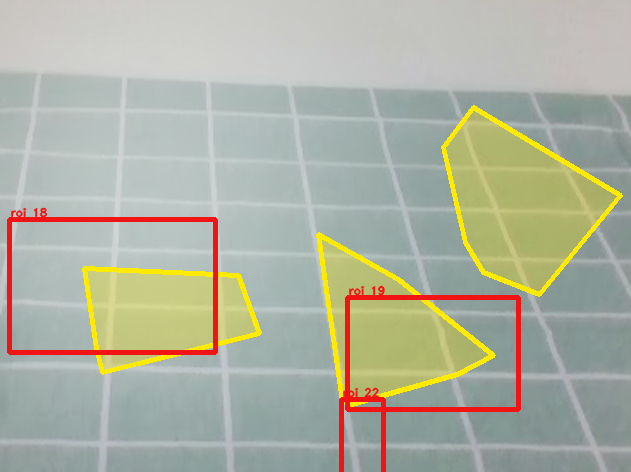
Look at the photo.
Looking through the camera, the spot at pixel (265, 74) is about 0.62 m away.
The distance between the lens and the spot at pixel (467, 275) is 0.50 m.
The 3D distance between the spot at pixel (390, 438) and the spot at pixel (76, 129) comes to 0.26 m.
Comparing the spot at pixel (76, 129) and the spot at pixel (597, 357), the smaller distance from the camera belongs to the spot at pixel (597, 357).
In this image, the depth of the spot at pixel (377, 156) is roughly 0.57 m.
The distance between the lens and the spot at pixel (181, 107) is 0.59 m.
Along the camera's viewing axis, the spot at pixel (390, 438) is 0.41 m out.
